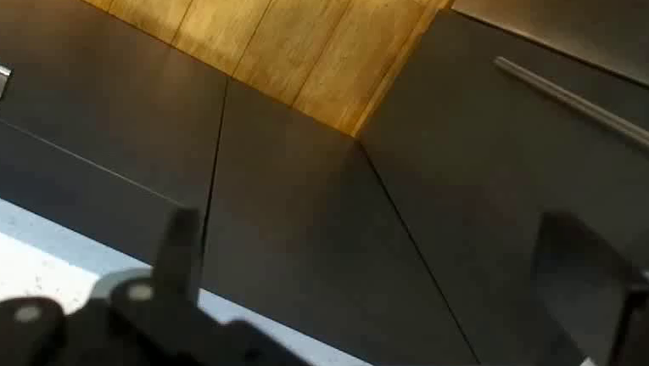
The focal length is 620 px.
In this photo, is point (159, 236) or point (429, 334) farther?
point (429, 334)

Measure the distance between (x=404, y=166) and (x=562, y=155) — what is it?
0.369m

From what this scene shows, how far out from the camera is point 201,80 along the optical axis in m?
1.073

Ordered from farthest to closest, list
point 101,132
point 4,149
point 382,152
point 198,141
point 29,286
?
point 382,152 → point 198,141 → point 101,132 → point 4,149 → point 29,286

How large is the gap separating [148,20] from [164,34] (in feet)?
0.129

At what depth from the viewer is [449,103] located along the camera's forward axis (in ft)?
3.140

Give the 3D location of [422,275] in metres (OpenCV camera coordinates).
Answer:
(0.110, 0.106, 0.739)

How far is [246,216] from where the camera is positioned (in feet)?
2.039

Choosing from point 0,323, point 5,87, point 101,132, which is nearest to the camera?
point 0,323

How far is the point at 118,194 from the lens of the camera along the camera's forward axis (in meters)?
0.513

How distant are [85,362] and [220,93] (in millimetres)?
975

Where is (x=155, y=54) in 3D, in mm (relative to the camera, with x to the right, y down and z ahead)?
(-297, -226, 1064)

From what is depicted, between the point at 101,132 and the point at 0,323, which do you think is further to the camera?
the point at 101,132

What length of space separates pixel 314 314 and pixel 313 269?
84 mm

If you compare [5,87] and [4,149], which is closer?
[4,149]

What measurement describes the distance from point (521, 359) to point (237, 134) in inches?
18.99

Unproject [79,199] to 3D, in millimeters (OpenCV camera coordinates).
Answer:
(-193, 13, 470)

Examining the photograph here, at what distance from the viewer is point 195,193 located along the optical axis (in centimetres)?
60.8

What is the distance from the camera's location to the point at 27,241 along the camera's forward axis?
362 millimetres

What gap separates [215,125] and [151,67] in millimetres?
197

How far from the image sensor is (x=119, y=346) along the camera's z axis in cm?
10.9

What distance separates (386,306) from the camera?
603 mm

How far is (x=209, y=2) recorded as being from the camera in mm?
1196
